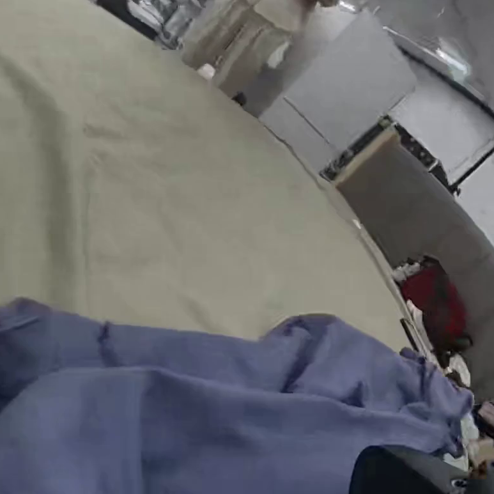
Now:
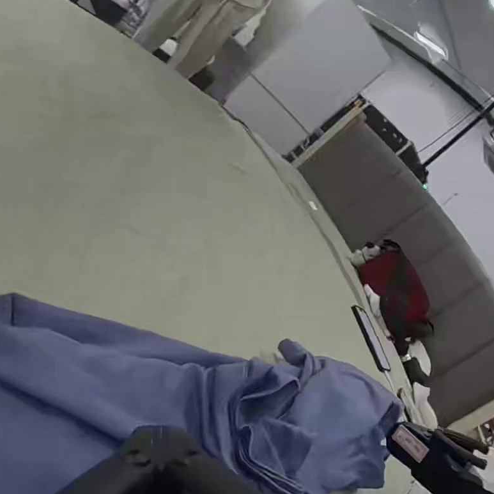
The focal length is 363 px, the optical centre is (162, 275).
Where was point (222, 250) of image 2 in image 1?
[301, 261]
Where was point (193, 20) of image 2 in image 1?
[232, 44]
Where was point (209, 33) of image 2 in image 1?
[248, 57]
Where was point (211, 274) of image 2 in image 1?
[299, 281]
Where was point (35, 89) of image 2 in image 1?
[130, 104]
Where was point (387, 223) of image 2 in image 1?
[425, 240]
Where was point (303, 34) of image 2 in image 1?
[331, 55]
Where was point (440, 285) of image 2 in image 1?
[477, 299]
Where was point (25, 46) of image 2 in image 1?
[108, 63]
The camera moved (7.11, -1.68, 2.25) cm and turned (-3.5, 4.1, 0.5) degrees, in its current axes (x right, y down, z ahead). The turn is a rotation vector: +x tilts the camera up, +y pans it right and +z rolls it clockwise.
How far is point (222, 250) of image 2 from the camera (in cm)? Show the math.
Same point in image 1: (301, 261)
Lens distortion: too large to triangulate
Depth by eye: about 41.1 cm
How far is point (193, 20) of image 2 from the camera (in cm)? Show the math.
Same point in image 1: (232, 44)
Lens distortion: too large to triangulate
Depth by eye: about 129.2 cm
